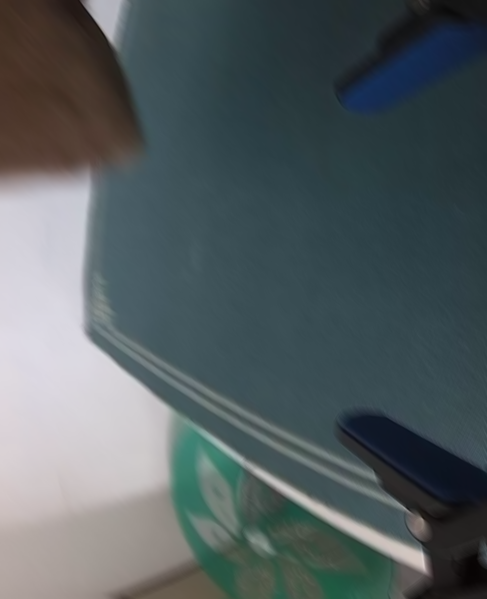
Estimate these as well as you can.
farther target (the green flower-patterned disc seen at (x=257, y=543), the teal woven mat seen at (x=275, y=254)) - The green flower-patterned disc.
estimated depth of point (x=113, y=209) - 17.4 in.
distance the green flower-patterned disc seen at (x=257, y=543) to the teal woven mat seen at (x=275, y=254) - 20.6 in.
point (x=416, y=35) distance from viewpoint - 2.4 in.
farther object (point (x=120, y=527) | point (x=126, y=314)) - Point (x=120, y=527).
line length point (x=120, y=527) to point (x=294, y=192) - 30.6 in.
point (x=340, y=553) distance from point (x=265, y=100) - 21.9 in.
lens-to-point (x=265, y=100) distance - 10.0 in.
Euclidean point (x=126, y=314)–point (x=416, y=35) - 15.7 in.
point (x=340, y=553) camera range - 16.2 in.
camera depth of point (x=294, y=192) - 9.4 in.
